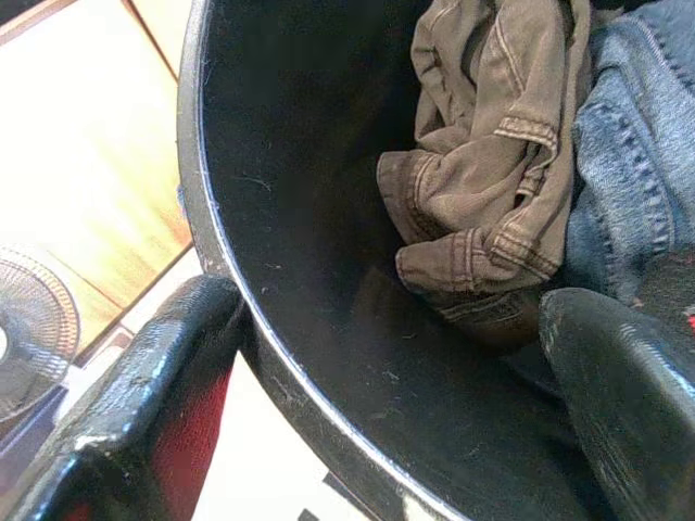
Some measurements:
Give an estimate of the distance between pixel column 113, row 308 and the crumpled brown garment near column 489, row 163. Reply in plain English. Estimated: 41.0 in.
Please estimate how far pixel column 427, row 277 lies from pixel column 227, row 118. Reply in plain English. 4.9 in or so.
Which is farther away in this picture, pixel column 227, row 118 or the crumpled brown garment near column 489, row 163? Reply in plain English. The crumpled brown garment near column 489, row 163, I'd say.
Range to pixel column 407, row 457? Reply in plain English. Around 3.5 in.
